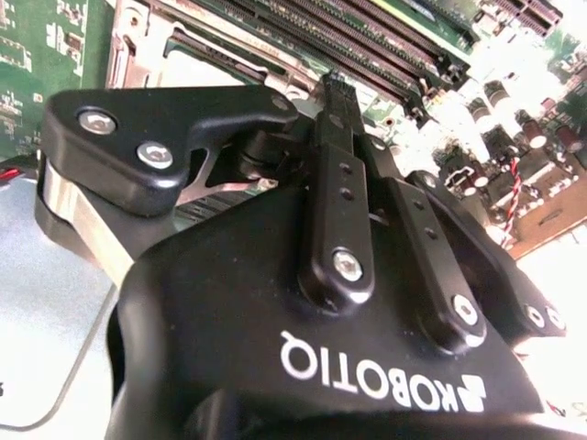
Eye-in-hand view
Input: Give the 3D distance separating the spot at (368,224) and the spot at (51,22). Answer in centimetres. Digits only.
Output: 15.6
Input: In this picture, how far from the camera is the spot at (51,22) in centimetres? Digits only.
Output: 14.7
Input: what is distance of the spot at (368,224) to the camera
Answer in centimetres. Digits only.
Output: 7.8
Input: Where along the depth axis is the spot at (187,250), counting from the camera in centimetres? Digits only.
Output: 6.3
Input: Which is the more faraway one, the spot at (277,149) or the spot at (566,64)?
Output: spot at (566,64)
Input: Looking at this photo, what's the depth of the spot at (161,330) in centimetres? Digits only.
Output: 5.2
